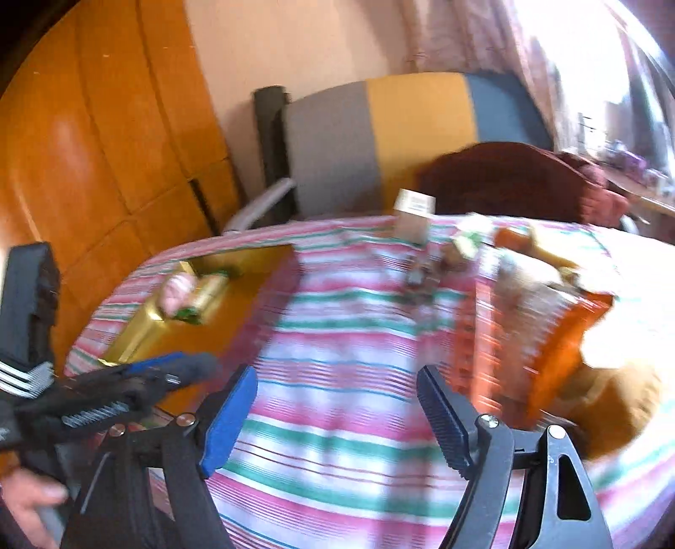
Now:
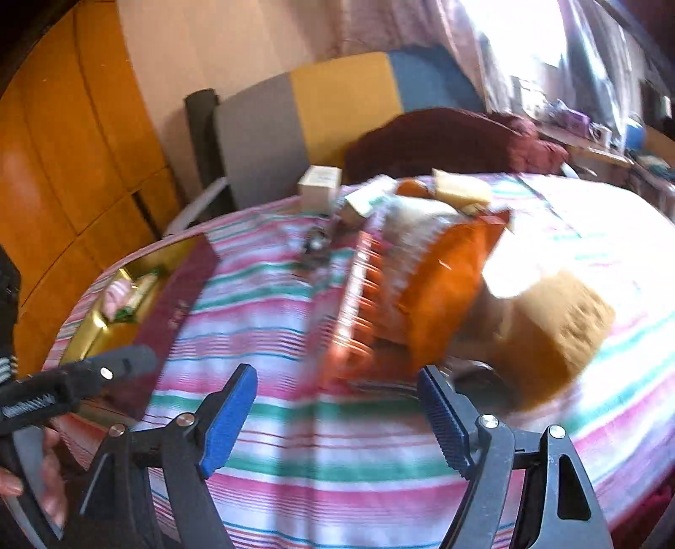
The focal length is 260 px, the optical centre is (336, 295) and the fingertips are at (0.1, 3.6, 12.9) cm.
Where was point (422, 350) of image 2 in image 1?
[535, 408]
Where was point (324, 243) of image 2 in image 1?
[427, 280]
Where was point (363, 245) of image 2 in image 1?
[481, 297]
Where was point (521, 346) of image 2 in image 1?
[602, 411]
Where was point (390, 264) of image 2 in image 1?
[513, 325]
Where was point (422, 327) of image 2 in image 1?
[542, 390]
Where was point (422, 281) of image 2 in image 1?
[550, 352]
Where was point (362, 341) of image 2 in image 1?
[491, 397]
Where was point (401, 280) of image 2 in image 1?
[531, 347]
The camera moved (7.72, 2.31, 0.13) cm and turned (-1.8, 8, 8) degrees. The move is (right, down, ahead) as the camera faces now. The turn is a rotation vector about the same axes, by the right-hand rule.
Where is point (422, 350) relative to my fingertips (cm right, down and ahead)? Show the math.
Match in image 1: (535, 408)
Lens distortion: too large to triangulate
Estimated depth ≈ 14.8 cm
Right of the camera ≈ 5.1 cm
Down from the camera ≈ 3.3 cm
Offset = (right, down, depth) - fingertips = (5.1, 3.3, 14.8) - (0.1, 3.6, 12.9) = (5.0, -0.3, 1.9) cm
Between the fingers? no
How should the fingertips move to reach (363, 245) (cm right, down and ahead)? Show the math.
Match in image 1: (481, 297)
Lens distortion: too large to triangulate
Estimated depth ≈ 22.0 cm
Right of the camera = (x - centre x) * depth / focal length = (363 - 336) * 22.0 / 260 = 2.3 cm
Down from the camera = (y - centre y) * depth / focal length = (245 - 295) * 22.0 / 260 = -4.2 cm
Offset = (right, down, depth) - fingertips = (2.3, -4.2, 22.0) - (0.1, 3.6, 12.9) = (2.2, -7.8, 9.1) cm
Between the fingers? no
